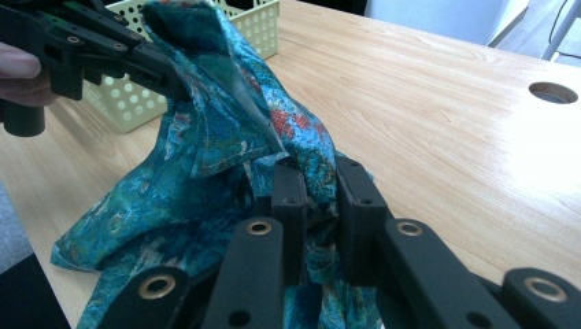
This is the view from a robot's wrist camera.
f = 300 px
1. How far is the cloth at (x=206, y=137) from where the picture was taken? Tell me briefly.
Roughly 16.4 cm.
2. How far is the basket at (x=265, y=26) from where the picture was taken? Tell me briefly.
Roughly 42.8 cm.
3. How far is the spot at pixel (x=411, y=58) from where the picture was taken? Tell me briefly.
Roughly 44.5 cm.
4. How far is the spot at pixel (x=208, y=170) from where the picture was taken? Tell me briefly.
Roughly 16.4 cm.
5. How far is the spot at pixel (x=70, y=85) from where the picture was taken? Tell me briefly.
Roughly 18.4 cm.
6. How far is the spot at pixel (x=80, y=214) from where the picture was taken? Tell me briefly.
Roughly 27.6 cm.
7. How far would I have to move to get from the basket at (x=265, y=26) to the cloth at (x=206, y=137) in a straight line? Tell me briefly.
Straight line: 32.3 cm.
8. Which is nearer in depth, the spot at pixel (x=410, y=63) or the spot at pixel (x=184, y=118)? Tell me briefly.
The spot at pixel (x=184, y=118), by the look of it.
